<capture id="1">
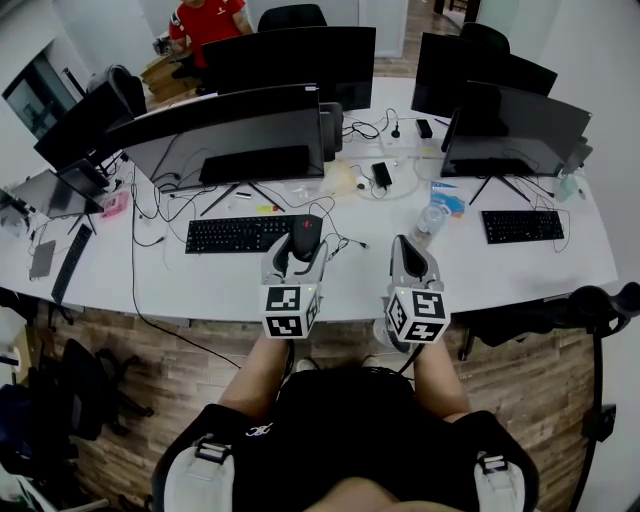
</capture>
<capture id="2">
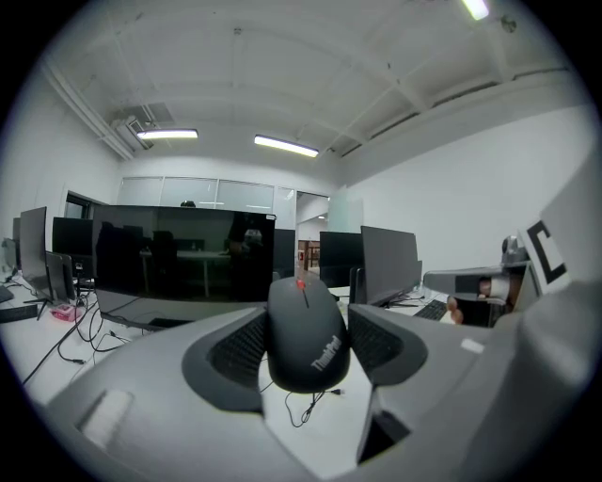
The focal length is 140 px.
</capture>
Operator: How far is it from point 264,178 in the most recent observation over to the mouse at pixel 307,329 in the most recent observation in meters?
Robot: roughly 3.1 m
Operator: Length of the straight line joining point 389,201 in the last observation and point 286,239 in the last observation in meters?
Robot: roughly 2.2 m
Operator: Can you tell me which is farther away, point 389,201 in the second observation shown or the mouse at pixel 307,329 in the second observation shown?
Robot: point 389,201 in the second observation shown
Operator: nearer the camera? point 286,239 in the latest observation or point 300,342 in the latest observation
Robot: point 300,342 in the latest observation
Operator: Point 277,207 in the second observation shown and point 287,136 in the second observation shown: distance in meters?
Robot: roughly 1.6 m
